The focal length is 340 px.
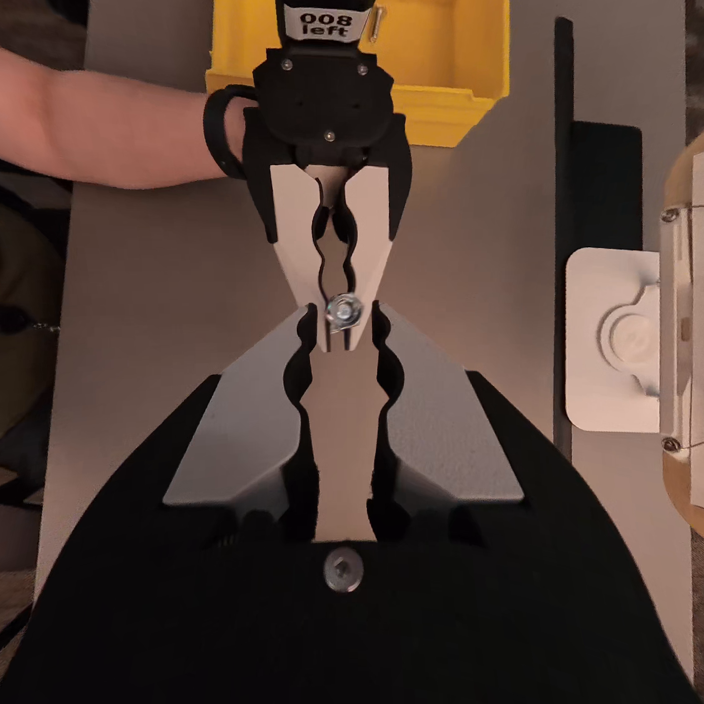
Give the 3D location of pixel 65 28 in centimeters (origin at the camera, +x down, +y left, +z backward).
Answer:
(-105.7, 93.5, -102.9)

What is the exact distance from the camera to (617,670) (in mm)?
43

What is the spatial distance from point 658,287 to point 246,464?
1.791ft

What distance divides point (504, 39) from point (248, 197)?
0.301m

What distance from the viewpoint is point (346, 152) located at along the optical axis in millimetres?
179

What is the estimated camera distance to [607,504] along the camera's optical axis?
0.423 metres

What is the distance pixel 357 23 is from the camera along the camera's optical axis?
151 mm

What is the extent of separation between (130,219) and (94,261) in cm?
6.2

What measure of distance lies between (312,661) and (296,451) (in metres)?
0.035

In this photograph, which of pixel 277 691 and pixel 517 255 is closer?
pixel 277 691

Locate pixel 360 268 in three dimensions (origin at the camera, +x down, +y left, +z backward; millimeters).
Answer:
(-46, -4, -180)

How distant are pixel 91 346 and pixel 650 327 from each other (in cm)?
65.7

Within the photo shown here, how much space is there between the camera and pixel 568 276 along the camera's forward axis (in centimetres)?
41.5

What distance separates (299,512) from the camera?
0.382 meters

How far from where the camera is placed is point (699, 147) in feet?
0.897

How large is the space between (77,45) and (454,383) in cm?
166.1

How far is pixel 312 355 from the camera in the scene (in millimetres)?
391

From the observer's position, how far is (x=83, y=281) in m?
0.368

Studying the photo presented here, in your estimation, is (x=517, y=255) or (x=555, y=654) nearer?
(x=555, y=654)

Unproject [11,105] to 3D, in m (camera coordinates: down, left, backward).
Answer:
(-0.212, 0.292, -0.273)
